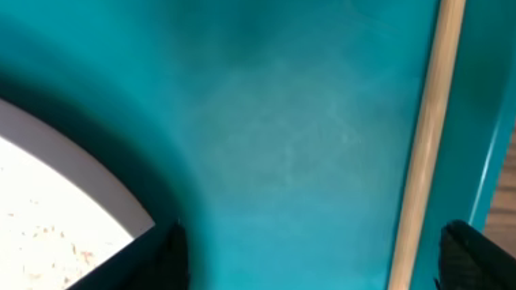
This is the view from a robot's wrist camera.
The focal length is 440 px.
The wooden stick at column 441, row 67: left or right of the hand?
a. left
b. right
b
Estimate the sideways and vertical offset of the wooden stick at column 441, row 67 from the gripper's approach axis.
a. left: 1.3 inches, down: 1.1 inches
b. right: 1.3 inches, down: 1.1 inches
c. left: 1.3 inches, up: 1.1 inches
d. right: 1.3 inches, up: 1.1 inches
d
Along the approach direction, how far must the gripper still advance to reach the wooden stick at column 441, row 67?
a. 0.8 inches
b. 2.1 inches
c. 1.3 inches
c
